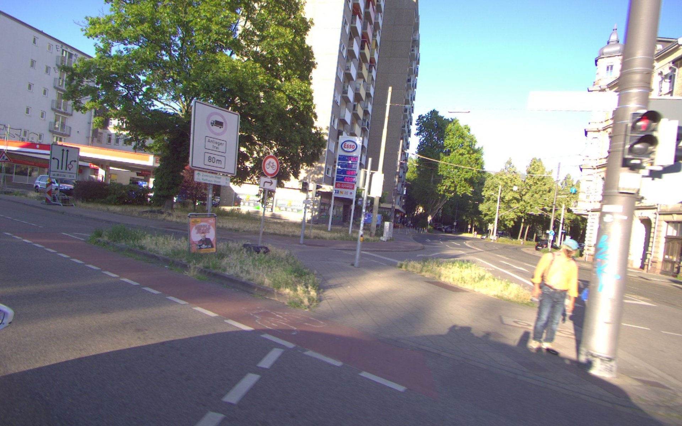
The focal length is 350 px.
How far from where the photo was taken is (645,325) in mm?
8195

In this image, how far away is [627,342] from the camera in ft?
21.4

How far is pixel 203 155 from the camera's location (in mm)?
8556

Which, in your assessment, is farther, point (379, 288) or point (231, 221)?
point (231, 221)

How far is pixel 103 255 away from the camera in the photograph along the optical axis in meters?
8.30

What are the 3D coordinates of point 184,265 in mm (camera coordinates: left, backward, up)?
(3533, -7813, -907)

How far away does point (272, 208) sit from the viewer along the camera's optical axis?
40.4 metres

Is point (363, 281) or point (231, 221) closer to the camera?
point (363, 281)

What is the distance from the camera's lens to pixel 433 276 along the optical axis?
11373mm

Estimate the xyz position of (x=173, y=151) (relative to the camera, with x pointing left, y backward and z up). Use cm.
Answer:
(985, -2041, 401)

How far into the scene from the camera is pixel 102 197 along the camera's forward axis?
77.6 feet

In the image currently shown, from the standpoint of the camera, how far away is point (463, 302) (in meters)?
8.04

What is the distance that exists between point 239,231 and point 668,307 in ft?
58.7

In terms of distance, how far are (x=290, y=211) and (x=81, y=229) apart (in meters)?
27.6

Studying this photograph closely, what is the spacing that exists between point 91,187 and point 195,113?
63.9 ft

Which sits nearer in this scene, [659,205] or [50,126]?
[659,205]

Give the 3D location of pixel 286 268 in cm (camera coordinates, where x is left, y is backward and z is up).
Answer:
(136, -843, -106)

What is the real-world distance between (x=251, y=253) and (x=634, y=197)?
750 centimetres

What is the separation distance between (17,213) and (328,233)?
51.6 ft

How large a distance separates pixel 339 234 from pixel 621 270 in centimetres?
1931

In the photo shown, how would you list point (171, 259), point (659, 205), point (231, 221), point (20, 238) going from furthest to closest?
point (231, 221) > point (20, 238) > point (171, 259) > point (659, 205)

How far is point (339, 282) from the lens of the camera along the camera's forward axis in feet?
28.5

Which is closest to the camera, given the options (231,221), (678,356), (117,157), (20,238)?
(678,356)
